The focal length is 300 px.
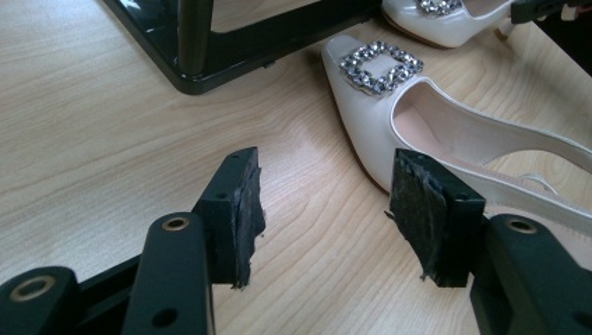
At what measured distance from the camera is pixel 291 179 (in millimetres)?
190

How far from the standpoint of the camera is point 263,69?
0.222m

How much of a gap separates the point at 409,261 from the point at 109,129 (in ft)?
0.643

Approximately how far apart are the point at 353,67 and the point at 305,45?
0.064 m

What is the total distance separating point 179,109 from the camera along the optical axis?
7.25 inches

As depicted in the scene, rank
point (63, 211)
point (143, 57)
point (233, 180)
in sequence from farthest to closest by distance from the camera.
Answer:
point (143, 57)
point (63, 211)
point (233, 180)

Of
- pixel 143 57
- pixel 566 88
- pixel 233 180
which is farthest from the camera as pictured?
pixel 566 88

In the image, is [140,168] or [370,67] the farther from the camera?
[370,67]

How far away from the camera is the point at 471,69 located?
326 millimetres

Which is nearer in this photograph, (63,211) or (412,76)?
(63,211)

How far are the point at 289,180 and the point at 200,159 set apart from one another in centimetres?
5.5

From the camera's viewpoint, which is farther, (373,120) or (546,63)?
(546,63)

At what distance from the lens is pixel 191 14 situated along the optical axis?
0.490 feet

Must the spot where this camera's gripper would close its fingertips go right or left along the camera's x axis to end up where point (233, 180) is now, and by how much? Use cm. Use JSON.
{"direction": "left", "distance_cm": 2.7}

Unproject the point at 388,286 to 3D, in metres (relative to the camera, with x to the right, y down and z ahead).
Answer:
(0.056, 0.072, 0.182)

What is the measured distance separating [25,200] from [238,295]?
0.107 metres

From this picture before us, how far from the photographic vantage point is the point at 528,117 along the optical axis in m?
0.325

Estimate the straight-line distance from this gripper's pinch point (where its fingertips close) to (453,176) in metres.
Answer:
0.044

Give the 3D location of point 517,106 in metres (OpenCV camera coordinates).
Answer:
(0.239, -0.066, 0.326)

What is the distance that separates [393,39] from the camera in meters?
0.297

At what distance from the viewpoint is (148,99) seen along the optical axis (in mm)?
180

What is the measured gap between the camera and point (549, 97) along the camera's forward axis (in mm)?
363

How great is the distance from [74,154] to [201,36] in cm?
8.9

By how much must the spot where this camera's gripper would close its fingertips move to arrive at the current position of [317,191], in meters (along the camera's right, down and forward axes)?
(0.004, 0.014, 0.082)

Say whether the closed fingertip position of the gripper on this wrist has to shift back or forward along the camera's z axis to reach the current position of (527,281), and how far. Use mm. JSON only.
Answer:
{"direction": "back", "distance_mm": 57}

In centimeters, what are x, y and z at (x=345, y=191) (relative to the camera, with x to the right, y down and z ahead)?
(3.3, 1.6, 20.1)

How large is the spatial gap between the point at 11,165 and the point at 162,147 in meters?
0.066
